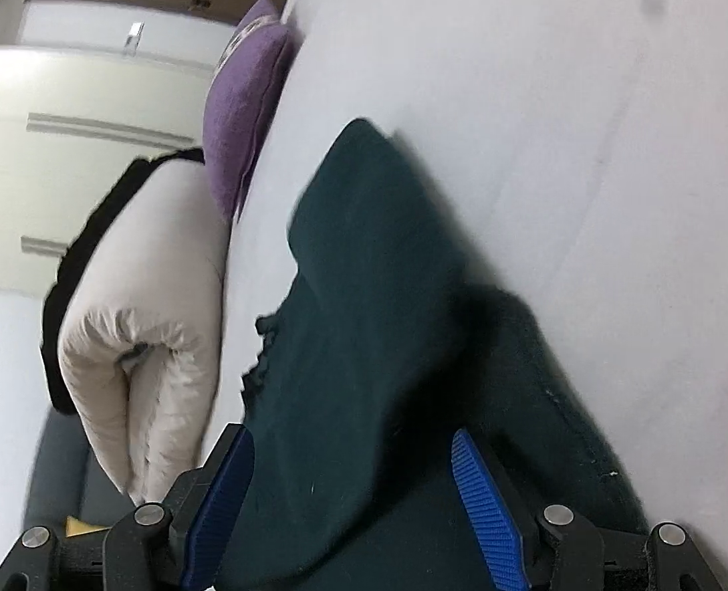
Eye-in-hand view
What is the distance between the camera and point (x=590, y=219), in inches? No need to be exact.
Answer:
4 inches
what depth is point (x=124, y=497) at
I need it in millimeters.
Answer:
1201 millimeters
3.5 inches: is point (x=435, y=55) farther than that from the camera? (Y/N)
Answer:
Y
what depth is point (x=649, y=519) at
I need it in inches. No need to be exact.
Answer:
3 inches
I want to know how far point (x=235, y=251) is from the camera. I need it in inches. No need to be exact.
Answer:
30 inches
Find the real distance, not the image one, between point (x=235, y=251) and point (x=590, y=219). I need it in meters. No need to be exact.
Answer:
0.71 meters
